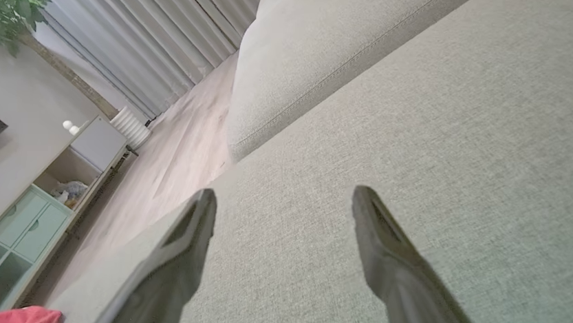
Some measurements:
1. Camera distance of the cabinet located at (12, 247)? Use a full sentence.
Measured from the camera, the cabinet located at (12, 247) is 1.83 metres away.
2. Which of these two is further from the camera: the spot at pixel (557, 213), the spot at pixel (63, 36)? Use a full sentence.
When the spot at pixel (557, 213) and the spot at pixel (63, 36) are compared by camera distance, the farther is the spot at pixel (63, 36).
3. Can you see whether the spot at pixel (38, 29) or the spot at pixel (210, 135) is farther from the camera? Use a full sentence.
Of the two, the spot at pixel (38, 29) and the spot at pixel (210, 135), the farther is the spot at pixel (38, 29).
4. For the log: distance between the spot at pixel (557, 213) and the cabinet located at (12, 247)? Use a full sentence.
The direct distance between the spot at pixel (557, 213) and the cabinet located at (12, 247) works out to 2.42 metres.
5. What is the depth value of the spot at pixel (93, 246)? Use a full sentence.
The distance between the lens and the spot at pixel (93, 246) is 1.99 metres.
